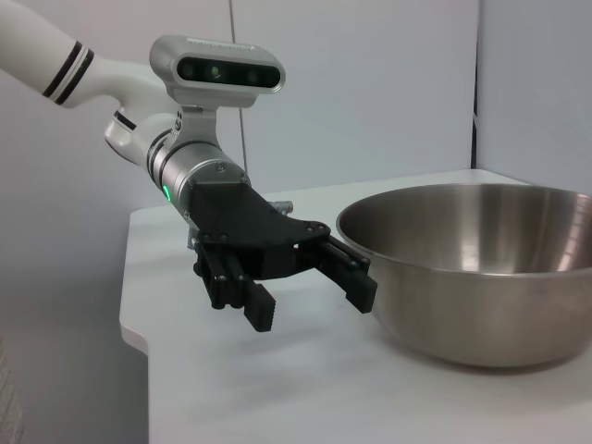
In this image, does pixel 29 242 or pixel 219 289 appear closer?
pixel 219 289

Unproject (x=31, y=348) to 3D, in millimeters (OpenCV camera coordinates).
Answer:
(-456, 211, 953)

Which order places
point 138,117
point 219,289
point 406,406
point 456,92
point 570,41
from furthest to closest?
point 456,92 → point 570,41 → point 138,117 → point 406,406 → point 219,289

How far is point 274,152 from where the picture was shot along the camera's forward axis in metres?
0.972

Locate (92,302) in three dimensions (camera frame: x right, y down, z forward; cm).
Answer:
(-35.6, 13.6, 96.0)

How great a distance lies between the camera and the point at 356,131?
1003 mm

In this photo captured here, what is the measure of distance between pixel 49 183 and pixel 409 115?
0.620 meters

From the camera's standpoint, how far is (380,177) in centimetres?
104.8

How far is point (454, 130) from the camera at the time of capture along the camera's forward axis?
41.67 inches

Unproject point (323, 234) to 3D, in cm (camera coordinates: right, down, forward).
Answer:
(1.4, 0.8, 38.0)

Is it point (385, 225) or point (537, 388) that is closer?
point (537, 388)

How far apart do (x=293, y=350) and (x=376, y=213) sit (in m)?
0.163

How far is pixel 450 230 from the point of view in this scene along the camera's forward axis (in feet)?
1.910

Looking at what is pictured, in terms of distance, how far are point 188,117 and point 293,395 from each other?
0.762 ft

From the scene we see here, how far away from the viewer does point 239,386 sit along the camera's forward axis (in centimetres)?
43.9

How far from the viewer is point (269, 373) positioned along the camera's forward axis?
0.455m

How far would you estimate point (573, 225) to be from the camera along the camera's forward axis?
520mm

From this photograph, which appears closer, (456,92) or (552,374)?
(552,374)

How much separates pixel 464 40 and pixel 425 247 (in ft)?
1.885

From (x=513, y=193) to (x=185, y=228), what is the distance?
471 mm

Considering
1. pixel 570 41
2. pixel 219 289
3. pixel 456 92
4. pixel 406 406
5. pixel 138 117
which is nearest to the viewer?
pixel 219 289

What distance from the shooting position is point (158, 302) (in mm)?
593

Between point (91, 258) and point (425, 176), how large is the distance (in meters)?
0.616
